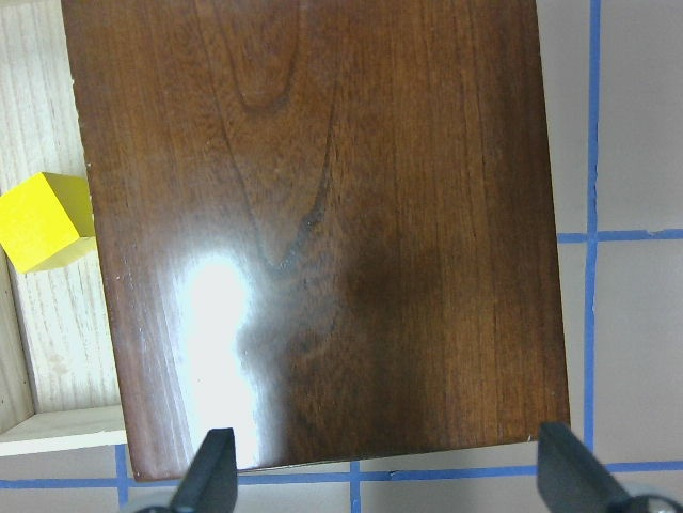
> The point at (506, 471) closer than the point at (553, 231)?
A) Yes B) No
B) No
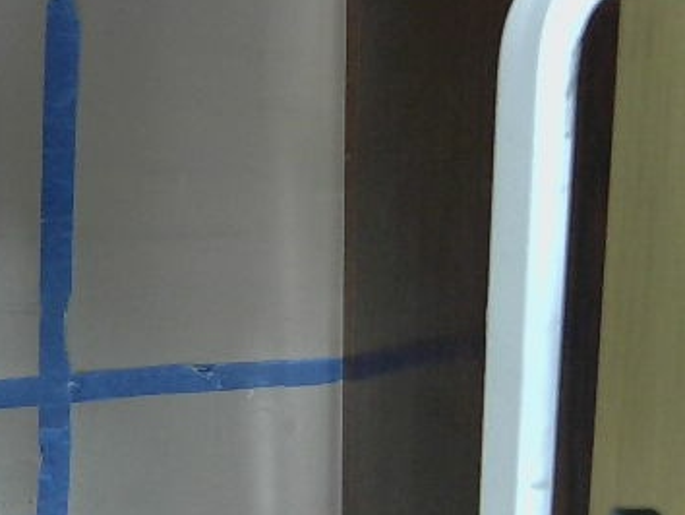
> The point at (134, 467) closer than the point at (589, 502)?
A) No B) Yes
A) No
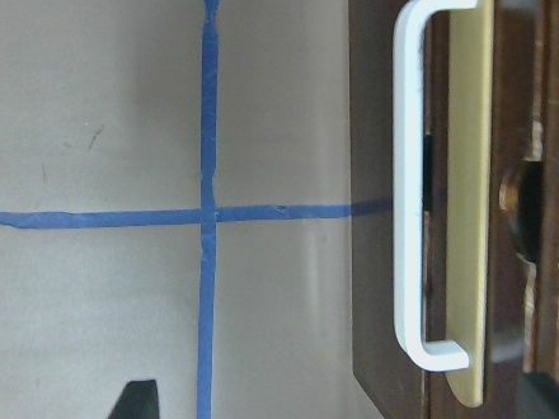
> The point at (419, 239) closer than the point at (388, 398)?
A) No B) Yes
B) Yes
